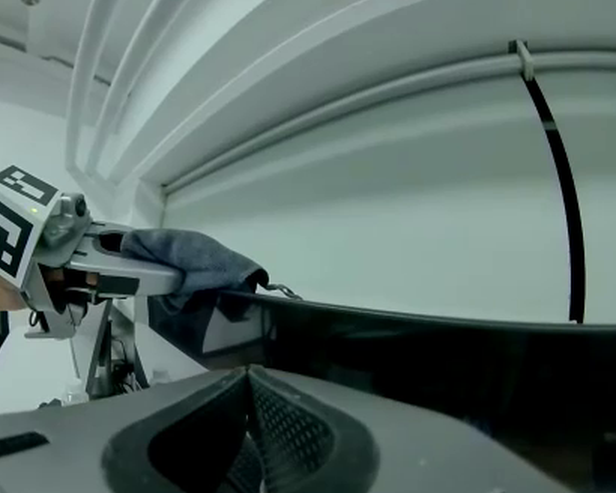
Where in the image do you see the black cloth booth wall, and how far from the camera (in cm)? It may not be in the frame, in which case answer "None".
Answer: None
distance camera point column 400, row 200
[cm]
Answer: 53.5 centimetres
